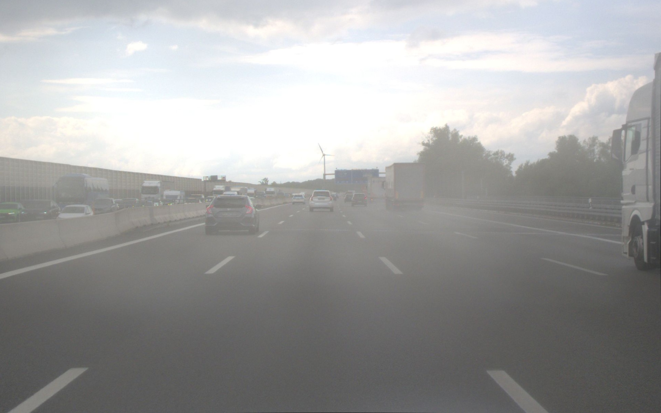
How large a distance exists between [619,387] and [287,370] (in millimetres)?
2849

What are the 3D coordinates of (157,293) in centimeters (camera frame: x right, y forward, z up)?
(-264, 1823, -139)

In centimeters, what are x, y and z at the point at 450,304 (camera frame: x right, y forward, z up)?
(168, 1629, -140)

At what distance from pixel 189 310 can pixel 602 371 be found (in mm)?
6728

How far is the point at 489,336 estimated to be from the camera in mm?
12840

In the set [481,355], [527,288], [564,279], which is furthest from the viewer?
[564,279]

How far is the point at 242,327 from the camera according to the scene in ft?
44.4

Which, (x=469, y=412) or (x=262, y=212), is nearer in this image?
(x=469, y=412)

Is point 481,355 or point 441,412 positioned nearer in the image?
point 441,412

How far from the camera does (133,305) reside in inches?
646

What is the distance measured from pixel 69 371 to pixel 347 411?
3.06m

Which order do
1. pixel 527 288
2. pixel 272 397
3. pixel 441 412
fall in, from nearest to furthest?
1. pixel 441 412
2. pixel 272 397
3. pixel 527 288

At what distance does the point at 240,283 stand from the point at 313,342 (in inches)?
308

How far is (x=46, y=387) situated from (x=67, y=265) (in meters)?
15.9

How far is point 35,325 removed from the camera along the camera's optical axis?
557 inches

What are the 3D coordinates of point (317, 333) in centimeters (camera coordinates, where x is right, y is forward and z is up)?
(-12, 1314, -145)

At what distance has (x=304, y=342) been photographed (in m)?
12.2

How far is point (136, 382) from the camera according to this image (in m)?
9.65

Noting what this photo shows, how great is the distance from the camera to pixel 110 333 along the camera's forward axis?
13.3m

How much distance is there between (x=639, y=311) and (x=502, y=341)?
3685 mm

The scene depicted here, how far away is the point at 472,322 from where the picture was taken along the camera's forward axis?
14.2m

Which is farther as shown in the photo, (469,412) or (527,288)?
(527,288)

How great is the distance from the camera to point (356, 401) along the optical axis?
345 inches
